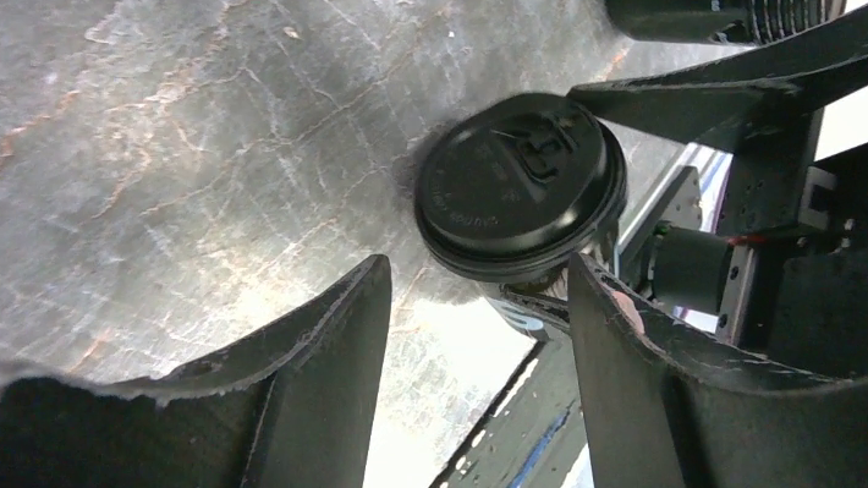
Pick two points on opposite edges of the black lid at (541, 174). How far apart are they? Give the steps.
Actual span ≈ 8.5 cm
Edges: (427, 243), (610, 133)
Apparent span = √((610 − 427)² + (243 − 133)²) = 214 px
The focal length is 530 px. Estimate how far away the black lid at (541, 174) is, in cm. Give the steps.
Depth = focal length × actual span ÷ apparent span = 530 × 8.5 ÷ 214 = 21.1 cm
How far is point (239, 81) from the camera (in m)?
0.17
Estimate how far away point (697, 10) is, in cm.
29.5
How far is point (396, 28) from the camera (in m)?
0.22
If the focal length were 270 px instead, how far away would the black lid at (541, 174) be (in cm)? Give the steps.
Depth = focal length × actual span ÷ apparent span = 270 × 8.5 ÷ 214 = 10.7 cm
